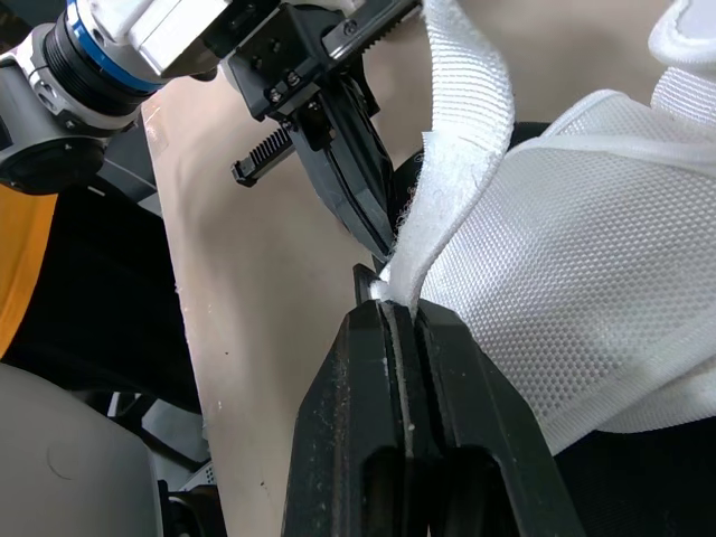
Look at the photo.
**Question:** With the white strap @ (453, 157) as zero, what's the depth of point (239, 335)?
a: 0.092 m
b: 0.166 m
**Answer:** b

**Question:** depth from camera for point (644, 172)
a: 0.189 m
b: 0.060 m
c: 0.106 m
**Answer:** c

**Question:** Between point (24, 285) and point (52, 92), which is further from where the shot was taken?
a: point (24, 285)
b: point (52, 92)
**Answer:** a

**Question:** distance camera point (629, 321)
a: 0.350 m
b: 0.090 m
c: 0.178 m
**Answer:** b

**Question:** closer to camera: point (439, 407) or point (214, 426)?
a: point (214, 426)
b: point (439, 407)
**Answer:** b

